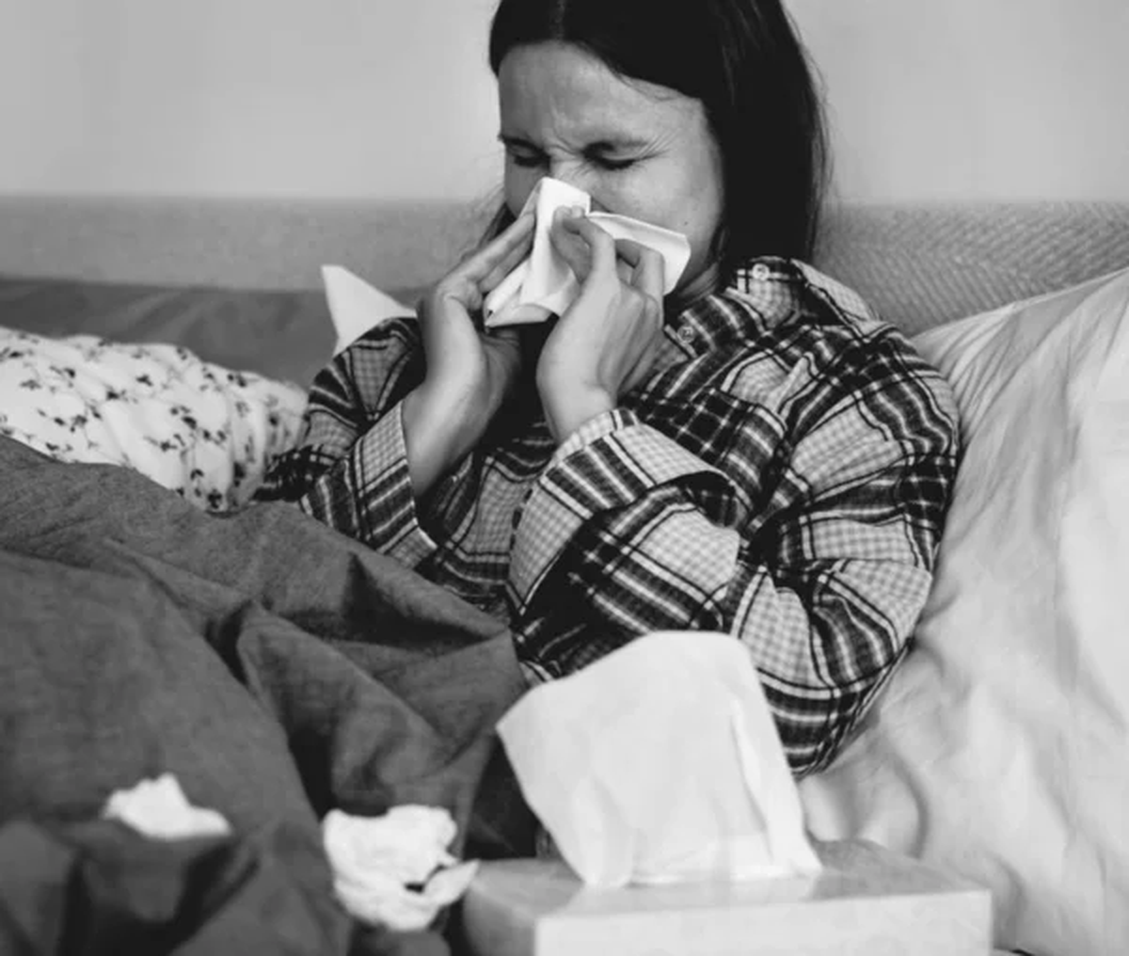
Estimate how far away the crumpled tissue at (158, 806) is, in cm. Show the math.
Edges: (122, 788), (228, 835)
Physical size ≈ 5.0 cm
Size in the image = √((228 - 122)² + (835 - 788)²) = 116 px
Focal length ≈ 2540 px
Distance = focal length × physical size / size in the image = 2540 × 5.0 / 116 = 109.5 cm
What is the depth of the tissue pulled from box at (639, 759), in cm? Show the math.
Edges: (649, 634), (736, 879)
Physical size ≈ 12.5 cm
Size in the image = √((736 - 649)² + (879 - 634)²) = 260 px
Distance = focal length × physical size / size in the image = 2540 × 12.5 / 260 = 122.1 cm
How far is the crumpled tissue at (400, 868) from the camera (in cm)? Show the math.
Edges: (329, 864), (478, 864)
Physical size ≈ 6.9 cm
Size in the image = 478 - 329 = 149 px
Distance = focal length × physical size / size in the image = 2540 × 6.9 / 149 = 117.6 cm
